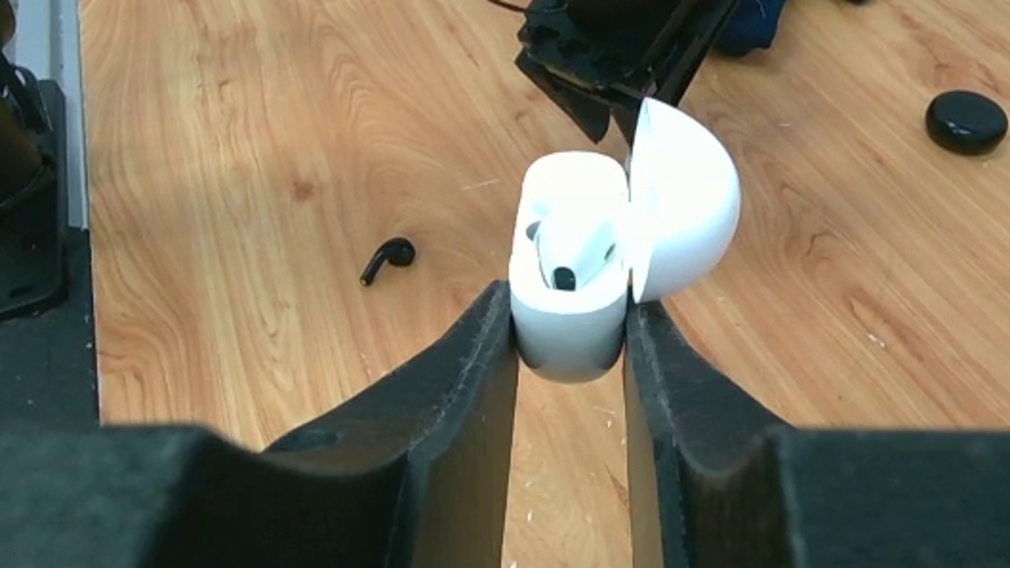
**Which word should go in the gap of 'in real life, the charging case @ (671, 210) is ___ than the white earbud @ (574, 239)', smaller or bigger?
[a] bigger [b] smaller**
a

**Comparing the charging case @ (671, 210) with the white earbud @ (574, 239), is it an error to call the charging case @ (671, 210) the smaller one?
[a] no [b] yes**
b

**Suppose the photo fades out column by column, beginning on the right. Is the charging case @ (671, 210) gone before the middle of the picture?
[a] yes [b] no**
a

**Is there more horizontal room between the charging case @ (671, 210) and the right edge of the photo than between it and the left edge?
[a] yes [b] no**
b

